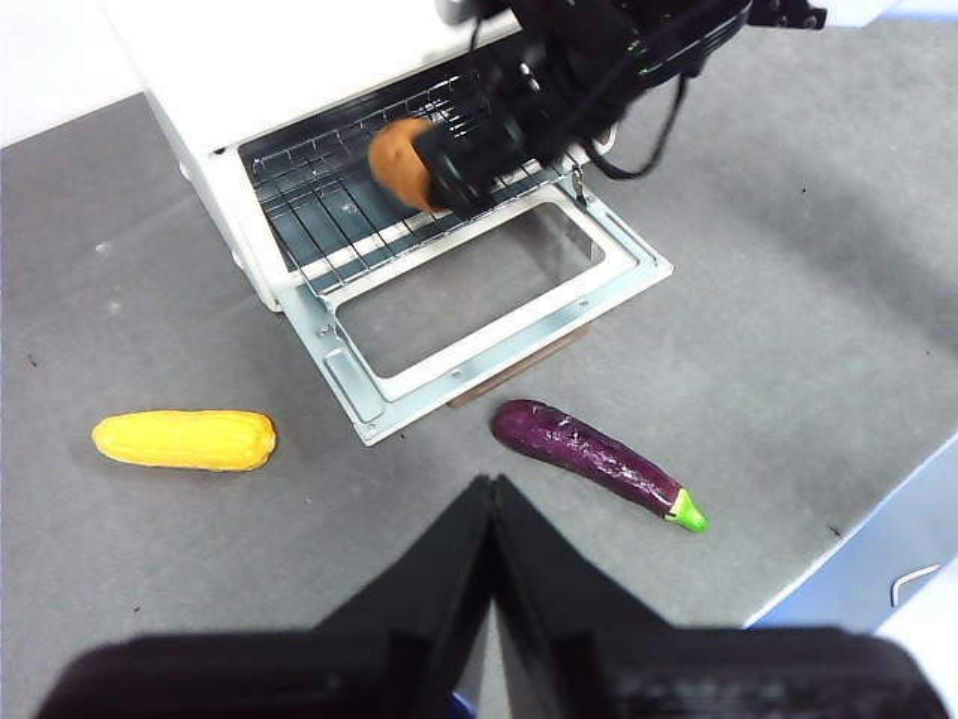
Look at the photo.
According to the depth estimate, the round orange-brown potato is 47.5cm from the camera.
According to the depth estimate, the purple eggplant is 50.0cm from the camera.
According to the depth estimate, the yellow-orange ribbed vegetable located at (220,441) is 49.6cm from the camera.
